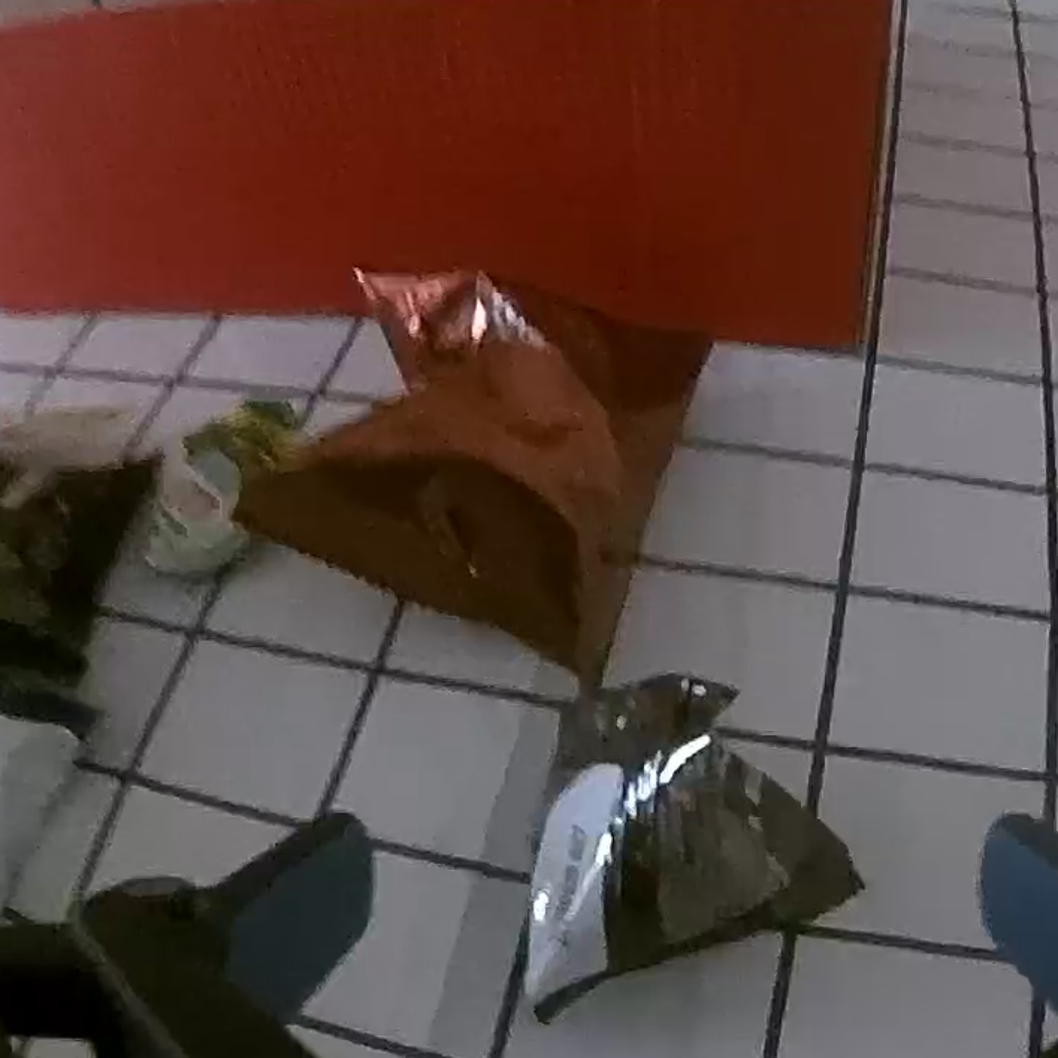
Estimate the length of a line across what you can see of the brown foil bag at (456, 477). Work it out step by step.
Physical size ≈ 6.7 cm
Endpoints: (415, 601), (518, 292)
Size in pixels = √((518 - 415)² + (601 - 292)²) = 326 px
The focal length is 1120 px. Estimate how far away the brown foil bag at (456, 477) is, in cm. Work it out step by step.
Depth = focal length × physical size / size in pixels = 1120 × 6.7 / 326 = 23.0 cm
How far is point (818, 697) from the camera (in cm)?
22.7
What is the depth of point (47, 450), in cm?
25.0
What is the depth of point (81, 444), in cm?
25.8
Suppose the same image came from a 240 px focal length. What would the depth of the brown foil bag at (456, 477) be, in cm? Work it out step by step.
Depth = focal length × physical size / size in pixels = 240 × 6.7 / 326 = 4.9 cm
